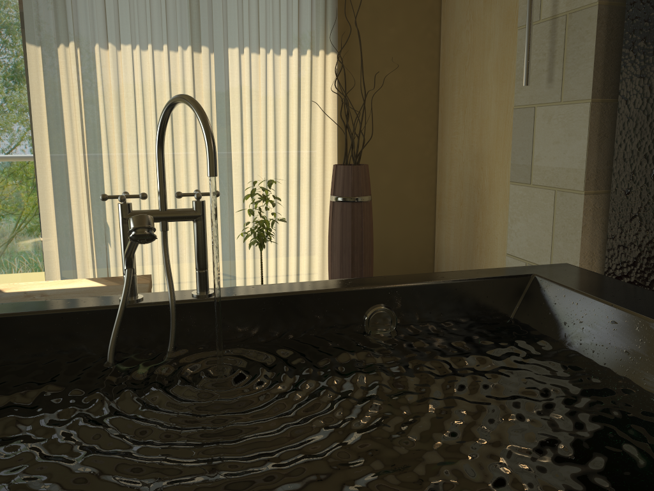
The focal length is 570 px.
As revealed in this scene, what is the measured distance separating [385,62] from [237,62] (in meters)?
0.93

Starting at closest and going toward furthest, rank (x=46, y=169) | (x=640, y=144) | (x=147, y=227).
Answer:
(x=147, y=227) → (x=640, y=144) → (x=46, y=169)

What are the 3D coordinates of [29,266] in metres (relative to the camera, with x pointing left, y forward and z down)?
(1.80, 3.43, 0.18)

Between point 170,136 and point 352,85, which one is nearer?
point 170,136

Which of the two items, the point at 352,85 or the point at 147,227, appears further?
the point at 352,85

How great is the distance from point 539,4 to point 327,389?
69.3 inches

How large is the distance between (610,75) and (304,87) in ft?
6.32

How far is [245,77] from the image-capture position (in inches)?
133

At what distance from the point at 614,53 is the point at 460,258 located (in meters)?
1.82

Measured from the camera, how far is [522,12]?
224cm

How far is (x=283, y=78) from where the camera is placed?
3425 mm

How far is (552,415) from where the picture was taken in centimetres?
100

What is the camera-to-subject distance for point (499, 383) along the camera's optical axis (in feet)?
3.68

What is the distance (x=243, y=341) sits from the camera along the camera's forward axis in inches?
53.5

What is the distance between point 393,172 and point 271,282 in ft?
3.52

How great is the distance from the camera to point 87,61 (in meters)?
3.13

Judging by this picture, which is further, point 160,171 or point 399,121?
point 399,121

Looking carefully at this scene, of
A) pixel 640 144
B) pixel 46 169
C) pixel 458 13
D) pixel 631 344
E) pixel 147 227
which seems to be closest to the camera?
pixel 147 227

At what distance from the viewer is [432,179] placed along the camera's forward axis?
3.81m

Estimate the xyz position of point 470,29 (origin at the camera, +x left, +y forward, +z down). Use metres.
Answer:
(-0.83, 3.28, -1.20)

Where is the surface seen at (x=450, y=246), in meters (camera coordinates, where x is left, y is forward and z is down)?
(-0.80, 3.67, 0.06)

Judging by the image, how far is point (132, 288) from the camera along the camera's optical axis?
1.31m

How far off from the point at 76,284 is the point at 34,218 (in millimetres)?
828
